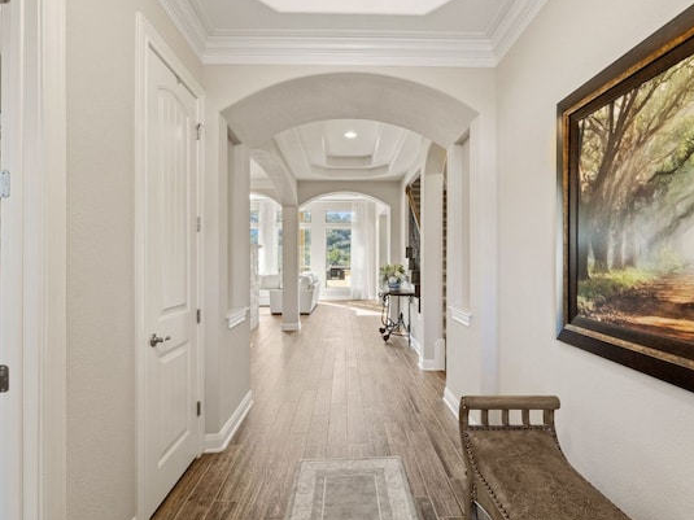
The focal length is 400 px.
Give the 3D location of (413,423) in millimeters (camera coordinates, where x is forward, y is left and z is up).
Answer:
(3156, -524, -1294)

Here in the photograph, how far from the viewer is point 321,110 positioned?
3413 millimetres

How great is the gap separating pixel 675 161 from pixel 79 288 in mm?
2047

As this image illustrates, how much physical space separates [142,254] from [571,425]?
7.08ft

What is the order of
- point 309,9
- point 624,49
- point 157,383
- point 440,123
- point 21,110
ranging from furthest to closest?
point 440,123 → point 309,9 → point 157,383 → point 624,49 → point 21,110

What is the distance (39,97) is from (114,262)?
2.20ft

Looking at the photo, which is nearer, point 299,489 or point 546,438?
point 546,438

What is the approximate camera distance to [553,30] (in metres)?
2.06

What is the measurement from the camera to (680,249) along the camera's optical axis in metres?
1.21

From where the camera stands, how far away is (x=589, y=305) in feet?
5.56

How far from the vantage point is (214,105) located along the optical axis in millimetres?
2799

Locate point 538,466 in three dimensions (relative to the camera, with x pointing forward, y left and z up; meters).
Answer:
(1.52, -0.74, -0.79)

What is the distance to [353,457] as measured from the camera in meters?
2.62

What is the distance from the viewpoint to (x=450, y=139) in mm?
3504

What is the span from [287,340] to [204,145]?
4.27 metres

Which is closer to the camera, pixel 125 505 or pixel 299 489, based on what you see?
pixel 125 505

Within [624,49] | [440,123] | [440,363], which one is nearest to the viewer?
[624,49]

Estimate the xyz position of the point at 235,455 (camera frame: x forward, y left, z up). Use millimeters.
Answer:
(2677, 743, -1307)

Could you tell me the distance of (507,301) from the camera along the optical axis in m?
2.63

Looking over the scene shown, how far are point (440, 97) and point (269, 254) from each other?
9.38 meters

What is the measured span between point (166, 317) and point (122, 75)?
1181 millimetres

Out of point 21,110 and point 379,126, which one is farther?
point 379,126

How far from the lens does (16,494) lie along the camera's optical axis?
4.12 ft
